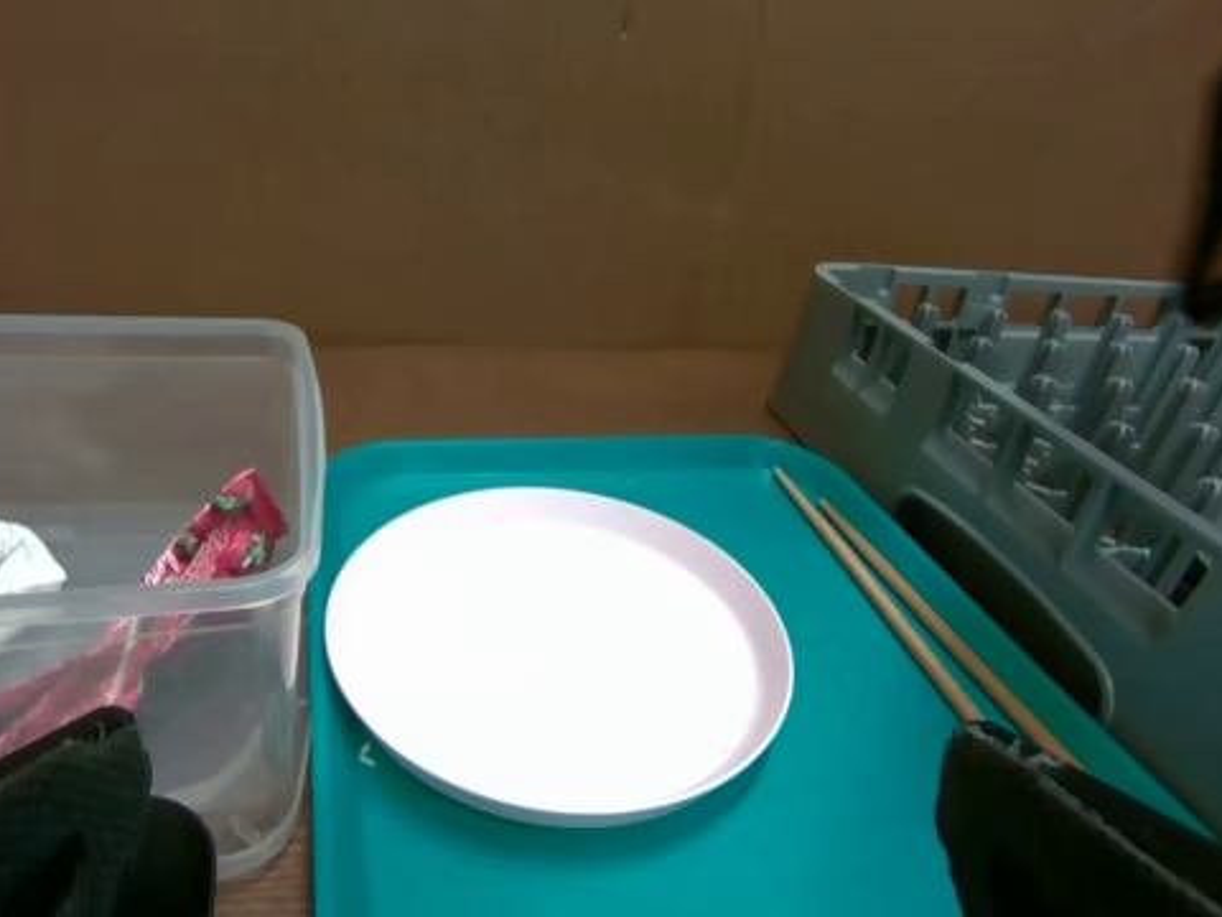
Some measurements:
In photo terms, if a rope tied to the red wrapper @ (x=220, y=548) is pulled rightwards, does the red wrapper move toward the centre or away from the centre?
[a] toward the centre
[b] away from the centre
[a]
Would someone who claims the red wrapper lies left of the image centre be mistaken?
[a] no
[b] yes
[a]
